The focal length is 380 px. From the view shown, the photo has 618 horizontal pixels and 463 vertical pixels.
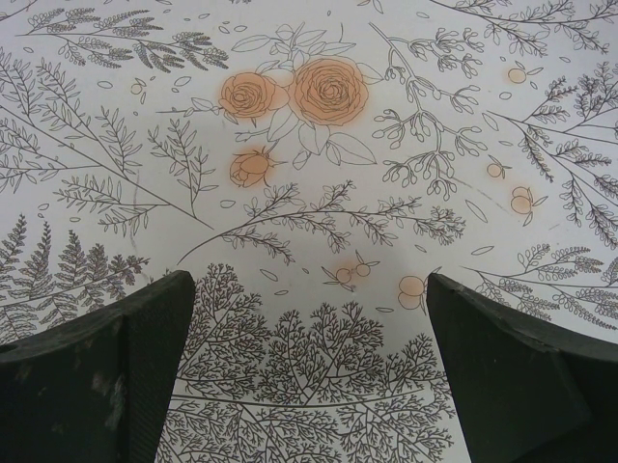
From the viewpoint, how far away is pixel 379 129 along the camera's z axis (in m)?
0.186

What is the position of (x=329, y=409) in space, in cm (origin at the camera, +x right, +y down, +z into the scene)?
(1.0, 7.4, 15.7)

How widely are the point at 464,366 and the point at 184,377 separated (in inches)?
4.41

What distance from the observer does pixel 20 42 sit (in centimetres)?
20.0

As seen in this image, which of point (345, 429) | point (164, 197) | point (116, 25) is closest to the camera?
point (345, 429)

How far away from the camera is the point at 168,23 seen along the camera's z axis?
0.202m

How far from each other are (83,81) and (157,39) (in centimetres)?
4.4

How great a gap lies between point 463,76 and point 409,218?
83 millimetres

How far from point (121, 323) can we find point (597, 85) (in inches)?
9.42

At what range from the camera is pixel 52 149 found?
185 mm

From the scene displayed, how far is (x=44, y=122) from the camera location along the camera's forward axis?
0.619ft

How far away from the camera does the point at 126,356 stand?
3.68 inches

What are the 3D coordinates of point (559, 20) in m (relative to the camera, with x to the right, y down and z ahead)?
(0.136, -0.113, 0.200)

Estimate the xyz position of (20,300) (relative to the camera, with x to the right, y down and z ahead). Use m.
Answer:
(-0.128, 0.031, 0.168)

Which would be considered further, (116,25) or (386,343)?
(116,25)

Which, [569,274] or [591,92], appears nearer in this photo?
[569,274]

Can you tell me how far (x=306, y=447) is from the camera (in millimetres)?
154

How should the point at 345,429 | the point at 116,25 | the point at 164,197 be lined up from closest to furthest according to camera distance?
the point at 345,429 → the point at 164,197 → the point at 116,25

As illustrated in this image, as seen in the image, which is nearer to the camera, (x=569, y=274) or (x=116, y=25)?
(x=569, y=274)

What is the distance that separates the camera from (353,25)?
0.200 m

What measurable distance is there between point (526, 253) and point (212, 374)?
15.0 cm

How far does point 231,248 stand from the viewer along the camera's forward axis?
6.82 inches

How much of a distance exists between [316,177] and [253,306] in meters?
0.067
